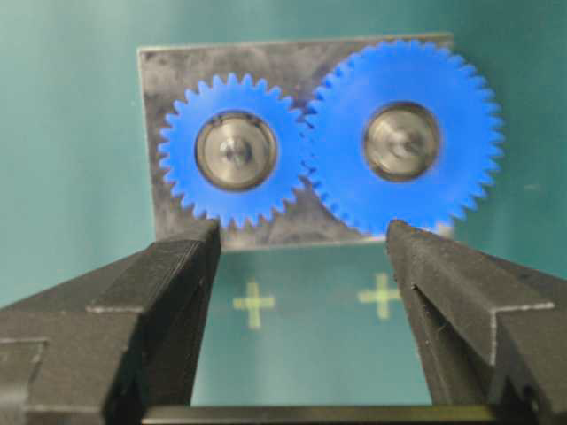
Q1. Ignore everything else; how wide is the small gear near (x=235, y=150)?
A1. 2.3 inches.

Q2. the large gear near (x=400, y=142) or the grey base plate nearer to camera
A2. The large gear.

